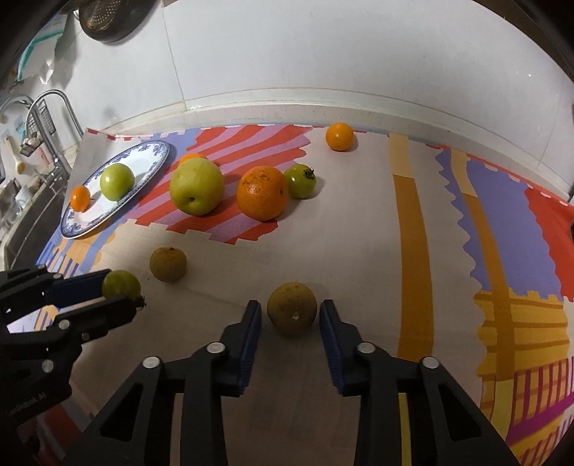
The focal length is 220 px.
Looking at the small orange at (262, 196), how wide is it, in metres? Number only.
0.038
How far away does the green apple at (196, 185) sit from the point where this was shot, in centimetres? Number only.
15.7
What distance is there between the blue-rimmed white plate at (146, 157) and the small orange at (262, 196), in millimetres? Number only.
262
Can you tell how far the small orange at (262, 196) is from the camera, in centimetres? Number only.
15.1
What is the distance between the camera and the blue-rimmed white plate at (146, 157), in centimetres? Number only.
27.4
